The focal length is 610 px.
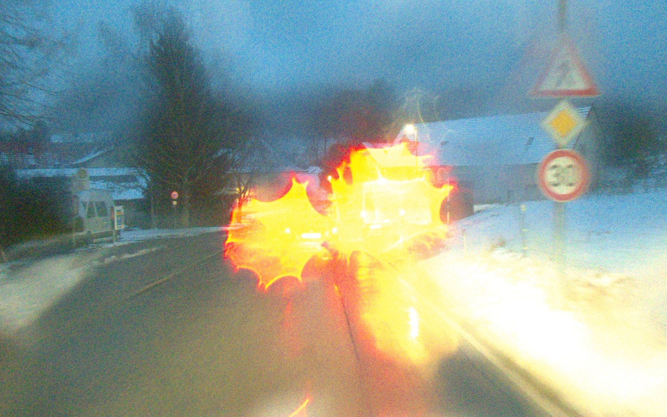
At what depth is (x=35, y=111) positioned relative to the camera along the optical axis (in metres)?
11.6

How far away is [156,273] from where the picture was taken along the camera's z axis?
16866 millimetres

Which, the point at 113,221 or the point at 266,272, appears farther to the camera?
the point at 113,221

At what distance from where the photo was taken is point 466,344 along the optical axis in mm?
6847

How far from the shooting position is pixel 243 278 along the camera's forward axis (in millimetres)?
14107

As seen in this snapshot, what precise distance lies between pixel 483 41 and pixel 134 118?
3419 cm

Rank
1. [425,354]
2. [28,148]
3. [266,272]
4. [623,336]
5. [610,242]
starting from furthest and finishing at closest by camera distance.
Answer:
[266,272], [610,242], [28,148], [425,354], [623,336]

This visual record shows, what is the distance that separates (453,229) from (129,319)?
21.8 metres

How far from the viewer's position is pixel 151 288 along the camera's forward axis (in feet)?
45.3

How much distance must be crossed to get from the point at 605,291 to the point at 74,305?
9326mm

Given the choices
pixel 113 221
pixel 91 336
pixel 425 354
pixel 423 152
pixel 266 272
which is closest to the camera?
pixel 425 354

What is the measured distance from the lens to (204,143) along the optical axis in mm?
45545

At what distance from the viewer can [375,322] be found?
834cm

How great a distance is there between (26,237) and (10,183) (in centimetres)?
435

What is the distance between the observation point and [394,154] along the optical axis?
7387 cm

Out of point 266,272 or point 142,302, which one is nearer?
point 142,302

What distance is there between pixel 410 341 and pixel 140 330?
391cm

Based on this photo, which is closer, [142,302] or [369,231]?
[142,302]

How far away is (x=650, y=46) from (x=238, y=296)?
7.72 meters

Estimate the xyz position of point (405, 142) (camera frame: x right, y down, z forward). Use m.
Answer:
(8.55, -7.45, 72.37)

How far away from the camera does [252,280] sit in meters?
13.7

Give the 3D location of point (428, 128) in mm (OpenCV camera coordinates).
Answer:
(11440, -9108, 72872)

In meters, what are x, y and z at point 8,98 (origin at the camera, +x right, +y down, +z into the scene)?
(-4.91, -1.58, 9.20)
